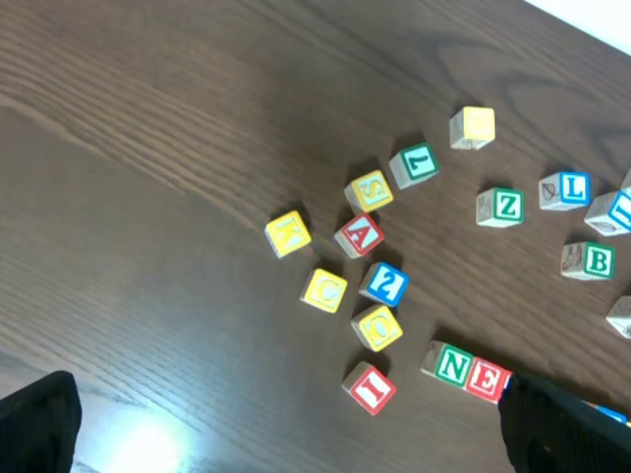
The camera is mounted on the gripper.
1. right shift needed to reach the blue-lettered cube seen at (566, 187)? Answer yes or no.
Yes.
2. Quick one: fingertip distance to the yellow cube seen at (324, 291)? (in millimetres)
280 mm.
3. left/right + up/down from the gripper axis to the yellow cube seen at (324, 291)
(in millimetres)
Right by 32 mm, down by 129 mm.
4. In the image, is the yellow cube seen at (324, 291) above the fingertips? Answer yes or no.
Yes.
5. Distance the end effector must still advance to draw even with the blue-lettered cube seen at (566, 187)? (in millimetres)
319 mm.
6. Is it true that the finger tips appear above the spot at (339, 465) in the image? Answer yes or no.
Yes.
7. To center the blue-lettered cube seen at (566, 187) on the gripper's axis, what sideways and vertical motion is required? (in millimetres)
Right by 263 mm, down by 61 mm.
